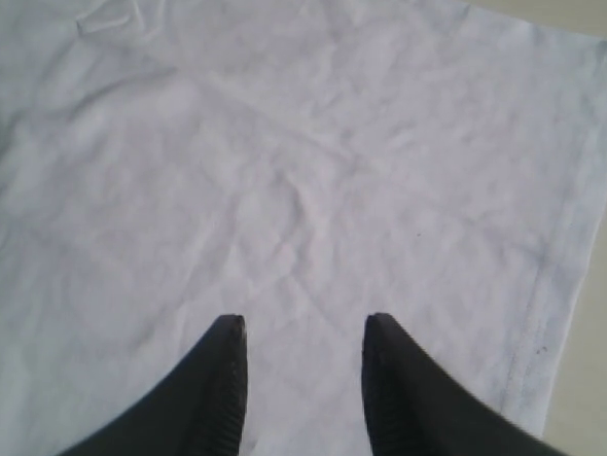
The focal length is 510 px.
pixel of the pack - not in view
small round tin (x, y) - no small round tin in this image
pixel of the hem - (565, 247)
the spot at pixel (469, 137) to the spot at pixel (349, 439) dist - 171mm
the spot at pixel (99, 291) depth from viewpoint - 271mm
